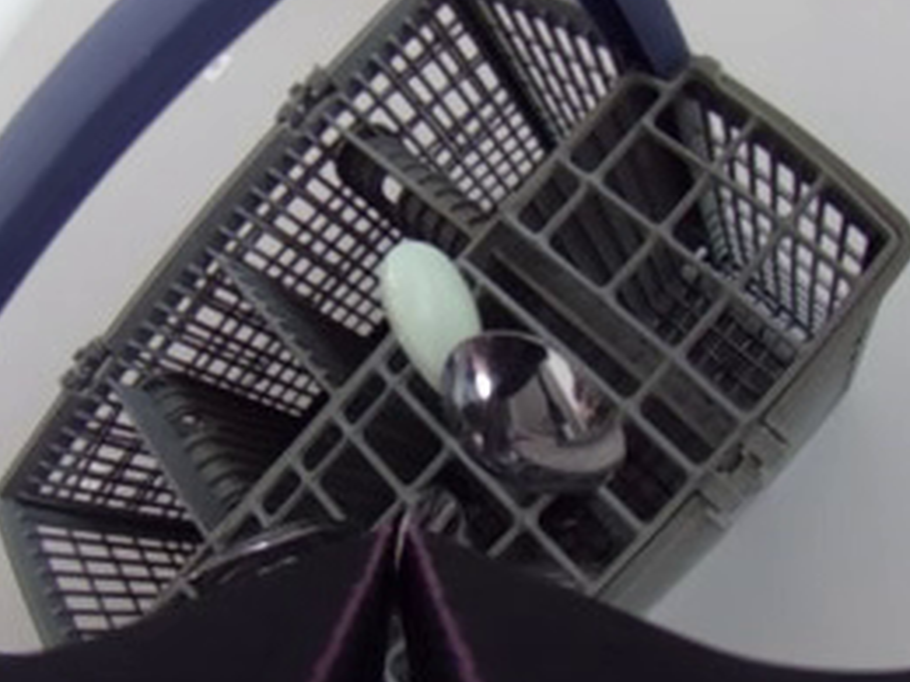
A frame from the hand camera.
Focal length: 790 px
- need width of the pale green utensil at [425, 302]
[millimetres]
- Probably around 17 millimetres.
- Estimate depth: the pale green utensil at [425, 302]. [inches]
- Looks like 4.7 inches.
